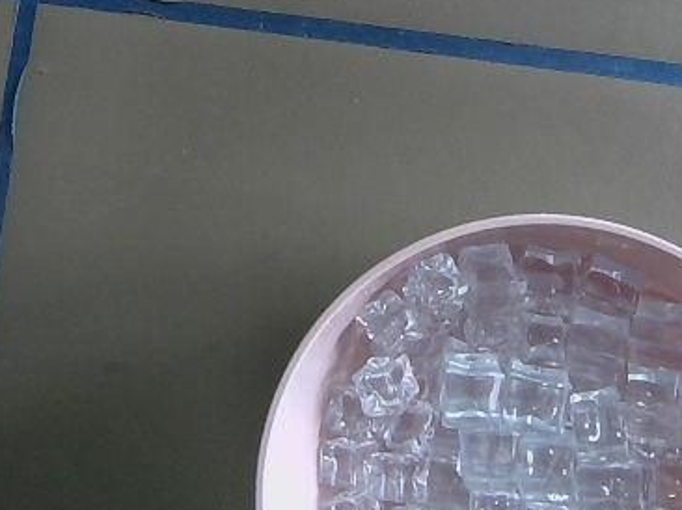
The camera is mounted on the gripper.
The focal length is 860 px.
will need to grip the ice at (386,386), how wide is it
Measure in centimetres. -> about 2.3 cm
